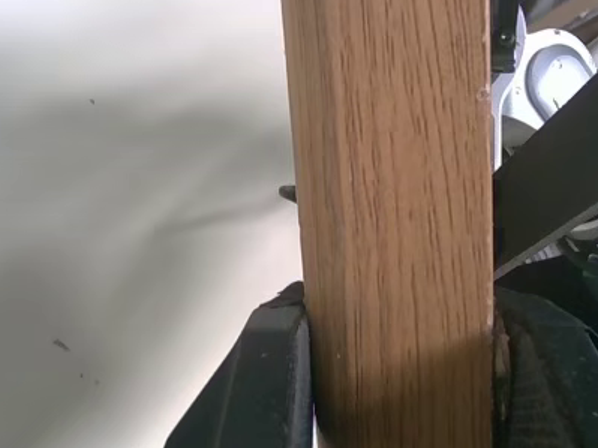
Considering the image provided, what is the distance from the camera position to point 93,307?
10.18 inches

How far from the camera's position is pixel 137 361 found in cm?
26.3

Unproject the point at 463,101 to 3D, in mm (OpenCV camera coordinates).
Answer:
(23, -17, 83)

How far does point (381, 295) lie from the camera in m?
0.08

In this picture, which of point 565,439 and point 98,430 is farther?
point 98,430

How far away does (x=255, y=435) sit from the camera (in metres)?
0.07

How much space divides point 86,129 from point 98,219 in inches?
1.85

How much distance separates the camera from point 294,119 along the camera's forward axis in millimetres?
95

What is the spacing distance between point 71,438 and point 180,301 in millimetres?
83

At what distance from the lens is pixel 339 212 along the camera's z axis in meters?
0.08

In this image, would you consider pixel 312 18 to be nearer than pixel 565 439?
No

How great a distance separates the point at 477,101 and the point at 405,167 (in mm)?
14

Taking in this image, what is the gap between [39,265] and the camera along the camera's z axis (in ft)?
0.82

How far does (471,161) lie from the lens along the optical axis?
8.2cm

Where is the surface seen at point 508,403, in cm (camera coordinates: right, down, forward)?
(3.0, 2.6, 8.2)

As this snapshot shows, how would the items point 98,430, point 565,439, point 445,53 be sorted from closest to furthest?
point 565,439 → point 445,53 → point 98,430

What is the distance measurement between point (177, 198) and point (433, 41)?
0.828 ft

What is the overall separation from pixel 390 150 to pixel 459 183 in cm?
1.1

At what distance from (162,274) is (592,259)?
24.2 centimetres

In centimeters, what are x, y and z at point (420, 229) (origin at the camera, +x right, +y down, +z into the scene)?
(1.7, 0.1, 8.3)

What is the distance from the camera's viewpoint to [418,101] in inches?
3.29

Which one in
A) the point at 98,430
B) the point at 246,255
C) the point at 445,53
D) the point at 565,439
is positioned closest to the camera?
the point at 565,439

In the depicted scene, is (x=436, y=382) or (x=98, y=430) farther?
(x=98, y=430)
